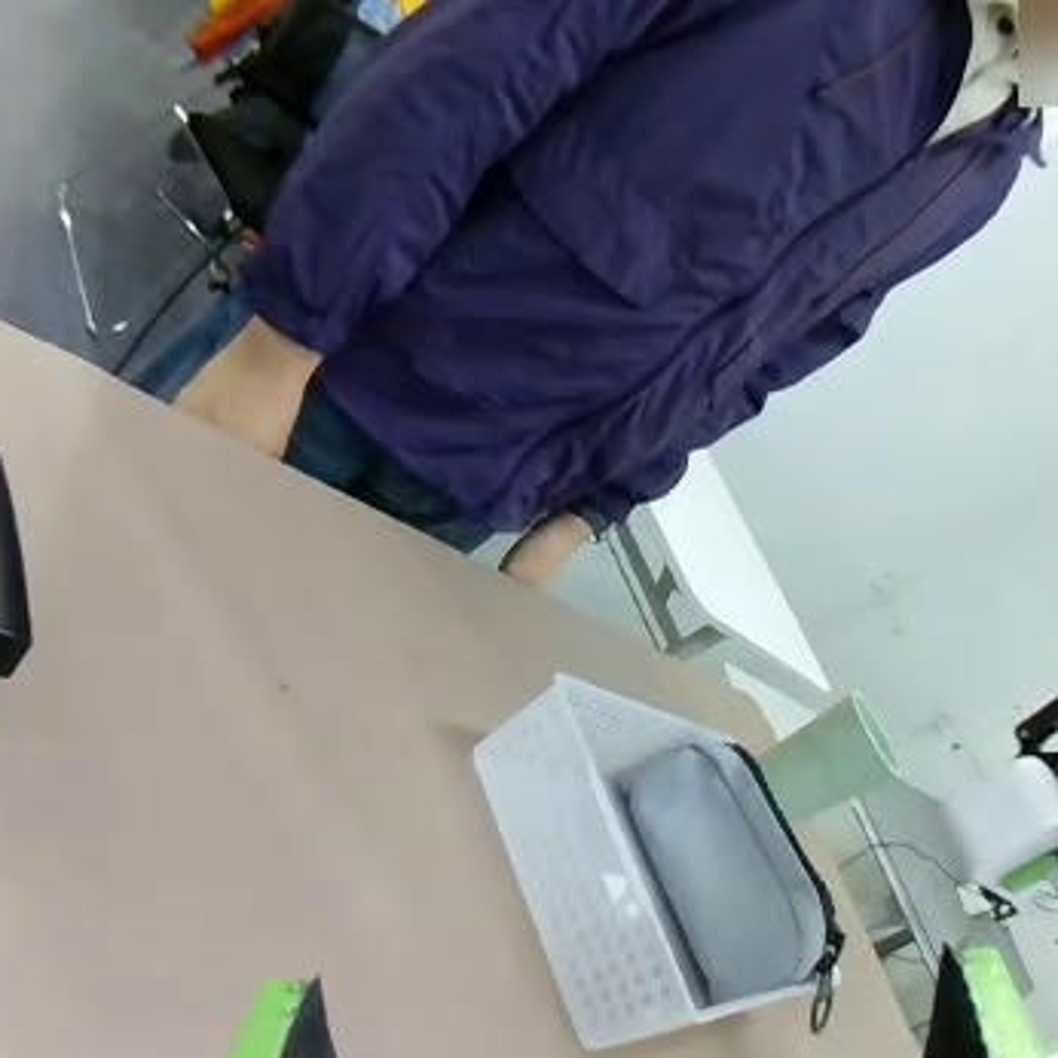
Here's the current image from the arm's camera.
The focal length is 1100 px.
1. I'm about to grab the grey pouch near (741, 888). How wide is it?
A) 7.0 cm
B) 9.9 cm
B)
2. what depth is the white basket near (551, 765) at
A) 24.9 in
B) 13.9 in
A)
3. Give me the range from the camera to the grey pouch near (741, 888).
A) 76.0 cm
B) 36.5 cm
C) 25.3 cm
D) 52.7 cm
A)
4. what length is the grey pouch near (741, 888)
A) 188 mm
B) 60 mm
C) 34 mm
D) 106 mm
A)
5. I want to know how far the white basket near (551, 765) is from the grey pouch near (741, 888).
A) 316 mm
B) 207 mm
B)
